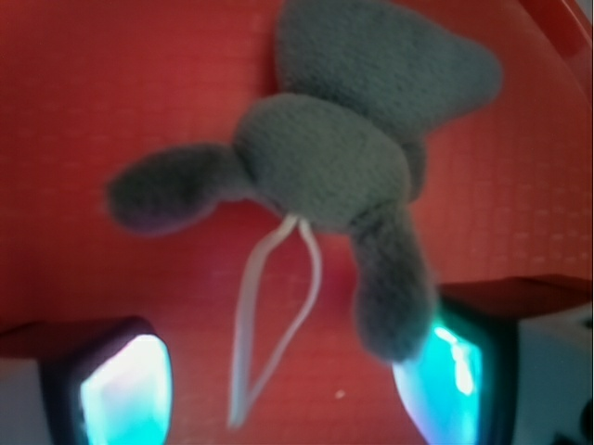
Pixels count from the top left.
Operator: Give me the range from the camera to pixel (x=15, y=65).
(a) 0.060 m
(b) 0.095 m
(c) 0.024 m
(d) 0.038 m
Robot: (b)
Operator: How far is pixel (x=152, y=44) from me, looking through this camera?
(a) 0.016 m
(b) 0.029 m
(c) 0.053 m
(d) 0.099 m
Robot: (d)
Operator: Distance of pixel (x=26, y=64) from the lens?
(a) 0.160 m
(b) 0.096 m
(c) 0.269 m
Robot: (b)
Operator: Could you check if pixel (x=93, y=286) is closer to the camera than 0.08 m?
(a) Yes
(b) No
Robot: (b)
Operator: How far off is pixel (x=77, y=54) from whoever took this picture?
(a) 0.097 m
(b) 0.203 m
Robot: (a)
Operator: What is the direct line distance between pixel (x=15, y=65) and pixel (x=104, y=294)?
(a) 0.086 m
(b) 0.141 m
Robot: (a)
